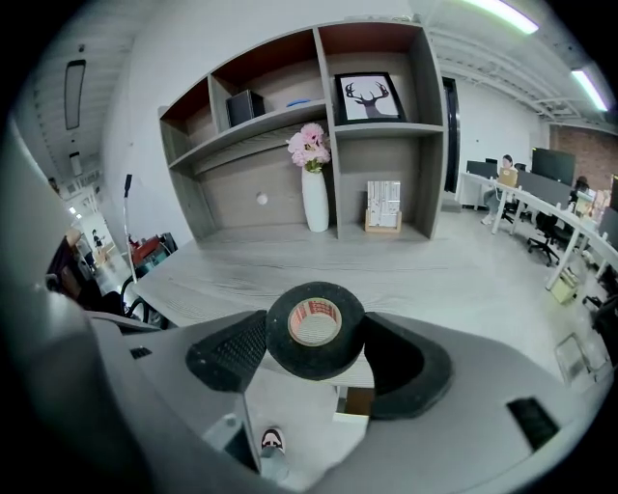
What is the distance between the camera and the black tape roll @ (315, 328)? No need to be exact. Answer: 19 centimetres
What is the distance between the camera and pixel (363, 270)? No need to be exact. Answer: 28 centimetres
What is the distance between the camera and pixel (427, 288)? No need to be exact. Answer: 21 centimetres
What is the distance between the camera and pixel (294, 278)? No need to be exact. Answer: 29 centimetres
